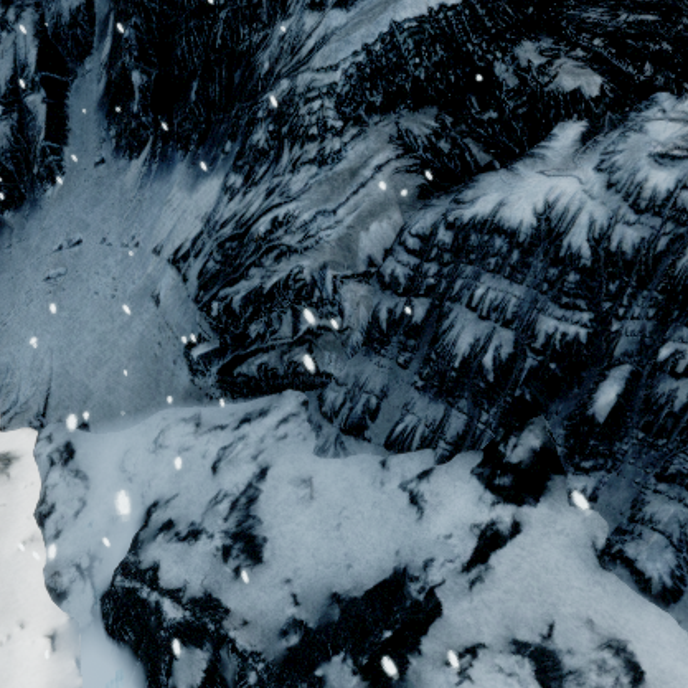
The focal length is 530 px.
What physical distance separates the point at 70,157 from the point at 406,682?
304 inches

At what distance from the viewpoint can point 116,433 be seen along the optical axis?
5.73m

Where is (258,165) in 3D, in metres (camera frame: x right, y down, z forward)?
(-0.81, -1.66, 5.21)

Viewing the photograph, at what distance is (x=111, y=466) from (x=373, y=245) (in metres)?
3.56

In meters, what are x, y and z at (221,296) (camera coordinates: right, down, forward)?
(-1.14, -0.43, 5.03)

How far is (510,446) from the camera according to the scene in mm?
3460

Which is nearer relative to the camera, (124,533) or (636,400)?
(636,400)

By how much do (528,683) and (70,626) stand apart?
3999 mm

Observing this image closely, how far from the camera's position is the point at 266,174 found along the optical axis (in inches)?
202

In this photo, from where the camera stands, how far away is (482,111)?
4.34m

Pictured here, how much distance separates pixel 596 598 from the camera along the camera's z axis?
2.98 meters

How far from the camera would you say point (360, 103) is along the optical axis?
4.51m

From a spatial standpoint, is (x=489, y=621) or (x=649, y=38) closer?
(x=489, y=621)

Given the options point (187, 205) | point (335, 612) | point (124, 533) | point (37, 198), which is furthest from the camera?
point (37, 198)

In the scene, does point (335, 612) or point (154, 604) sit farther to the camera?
point (154, 604)

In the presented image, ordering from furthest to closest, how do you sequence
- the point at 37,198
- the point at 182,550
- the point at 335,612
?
1. the point at 37,198
2. the point at 182,550
3. the point at 335,612

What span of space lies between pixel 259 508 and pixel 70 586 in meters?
2.10

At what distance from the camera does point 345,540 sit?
150 inches

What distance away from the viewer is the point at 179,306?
18.6ft

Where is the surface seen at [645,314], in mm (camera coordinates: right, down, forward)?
(1725, -160, 2997)

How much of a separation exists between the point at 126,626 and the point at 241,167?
4255mm

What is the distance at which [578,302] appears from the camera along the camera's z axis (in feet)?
10.5

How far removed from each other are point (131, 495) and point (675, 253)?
193 inches
